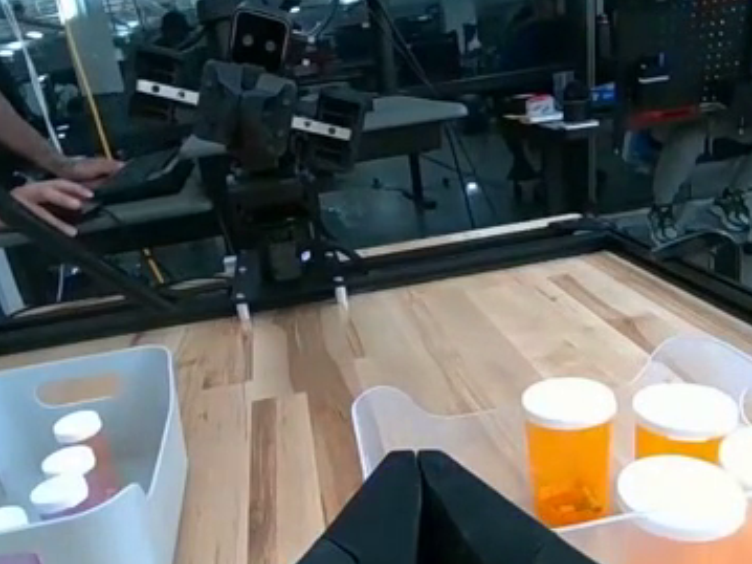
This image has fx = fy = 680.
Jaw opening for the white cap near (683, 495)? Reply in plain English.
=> Close to 4.4 centimeters.
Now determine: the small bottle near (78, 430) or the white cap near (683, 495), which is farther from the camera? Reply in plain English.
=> The small bottle is deeper.
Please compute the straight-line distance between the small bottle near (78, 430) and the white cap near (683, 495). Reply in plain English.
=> 31.5 centimeters or so.
